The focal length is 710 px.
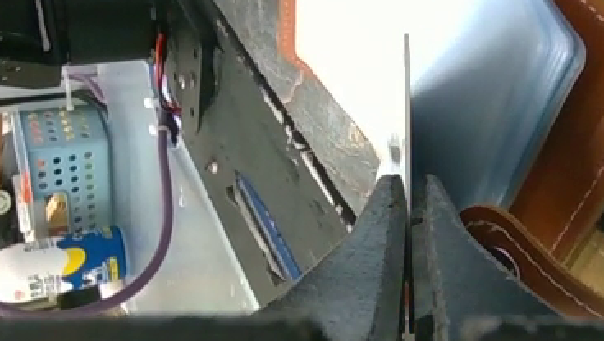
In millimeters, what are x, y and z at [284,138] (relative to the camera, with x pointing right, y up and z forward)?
(-6, 15, 325)

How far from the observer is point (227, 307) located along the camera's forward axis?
45.6cm

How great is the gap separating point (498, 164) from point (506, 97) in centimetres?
1.5

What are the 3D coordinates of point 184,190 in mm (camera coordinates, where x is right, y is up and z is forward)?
(-78, -13, 515)

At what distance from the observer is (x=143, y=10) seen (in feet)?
1.493

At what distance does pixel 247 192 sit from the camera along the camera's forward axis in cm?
37.9

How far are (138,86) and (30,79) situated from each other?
0.581ft

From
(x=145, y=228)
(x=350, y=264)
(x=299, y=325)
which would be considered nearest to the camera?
(x=299, y=325)

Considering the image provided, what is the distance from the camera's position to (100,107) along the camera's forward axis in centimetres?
82.9

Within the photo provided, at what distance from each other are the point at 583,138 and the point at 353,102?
112 mm

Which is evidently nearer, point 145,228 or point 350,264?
point 350,264

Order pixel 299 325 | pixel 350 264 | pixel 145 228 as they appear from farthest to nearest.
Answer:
pixel 145 228
pixel 350 264
pixel 299 325

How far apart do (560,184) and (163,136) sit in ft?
1.365

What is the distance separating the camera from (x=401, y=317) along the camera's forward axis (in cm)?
8.4

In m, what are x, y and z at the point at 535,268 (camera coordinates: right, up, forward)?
(0.044, -0.018, 0.130)

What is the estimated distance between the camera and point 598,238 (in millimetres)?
147

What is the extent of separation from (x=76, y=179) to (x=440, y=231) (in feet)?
2.535

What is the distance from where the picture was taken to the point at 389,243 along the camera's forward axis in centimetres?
10.4

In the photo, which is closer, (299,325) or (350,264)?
(299,325)

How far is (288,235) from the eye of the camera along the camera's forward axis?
34.1 cm

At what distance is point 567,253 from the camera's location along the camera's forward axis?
0.473 feet

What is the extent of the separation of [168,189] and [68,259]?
346 millimetres
